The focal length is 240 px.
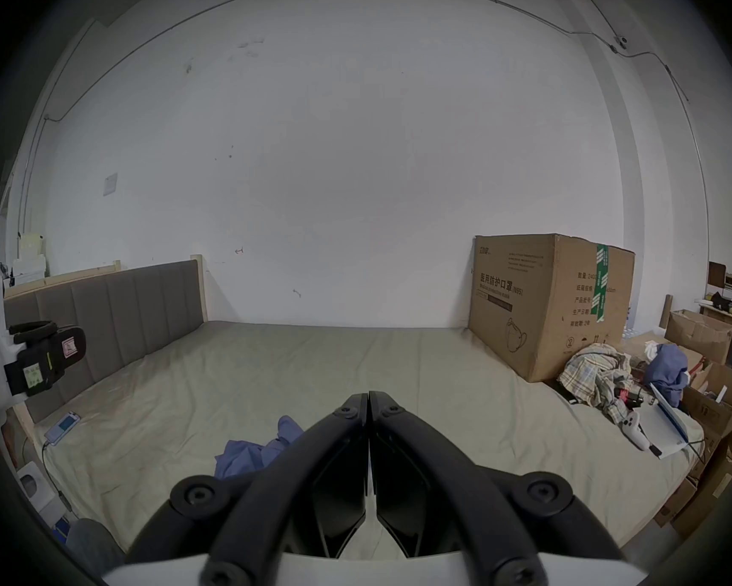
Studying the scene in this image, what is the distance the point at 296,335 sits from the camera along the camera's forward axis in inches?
43.01

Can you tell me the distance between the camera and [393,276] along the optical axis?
1.226m

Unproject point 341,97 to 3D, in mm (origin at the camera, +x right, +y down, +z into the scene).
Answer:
(-140, -1052, 1028)

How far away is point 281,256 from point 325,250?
0.771 ft

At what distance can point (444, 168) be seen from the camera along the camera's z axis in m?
1.102

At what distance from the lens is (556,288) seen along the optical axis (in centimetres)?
60.0

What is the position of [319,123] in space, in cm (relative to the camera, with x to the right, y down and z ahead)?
(-25.4, -89.0, 106.3)

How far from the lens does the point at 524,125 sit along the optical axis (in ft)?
3.302

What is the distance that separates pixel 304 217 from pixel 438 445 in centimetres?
123.4

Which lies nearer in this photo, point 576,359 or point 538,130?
point 576,359

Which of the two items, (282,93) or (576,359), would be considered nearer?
(576,359)

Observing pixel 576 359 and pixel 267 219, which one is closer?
pixel 576 359

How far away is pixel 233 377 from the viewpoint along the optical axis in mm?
684

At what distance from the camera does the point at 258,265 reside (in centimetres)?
121.8

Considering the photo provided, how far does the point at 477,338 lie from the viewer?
109.1 cm

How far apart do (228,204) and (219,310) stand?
0.613m

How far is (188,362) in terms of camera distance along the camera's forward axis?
731mm

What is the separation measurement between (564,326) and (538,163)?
104.5 cm

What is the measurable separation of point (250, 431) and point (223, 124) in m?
1.558

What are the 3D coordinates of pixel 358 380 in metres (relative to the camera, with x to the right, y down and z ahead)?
(-0.024, 0.277, 0.737)

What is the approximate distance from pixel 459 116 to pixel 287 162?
3.166ft
